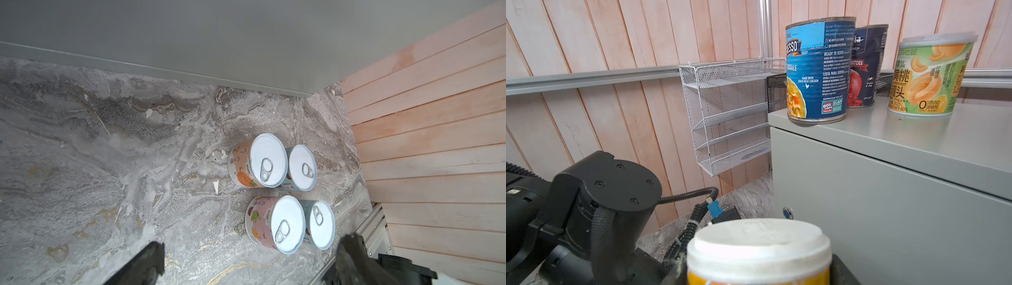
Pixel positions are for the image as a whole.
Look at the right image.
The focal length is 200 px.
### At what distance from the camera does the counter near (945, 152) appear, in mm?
168

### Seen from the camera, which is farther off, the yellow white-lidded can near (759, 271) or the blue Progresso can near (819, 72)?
blue Progresso can

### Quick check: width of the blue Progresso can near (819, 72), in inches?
3.1

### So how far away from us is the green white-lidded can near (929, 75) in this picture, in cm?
23.7

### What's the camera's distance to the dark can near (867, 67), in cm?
28.9

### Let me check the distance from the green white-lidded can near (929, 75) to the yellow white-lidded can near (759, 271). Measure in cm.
29.8

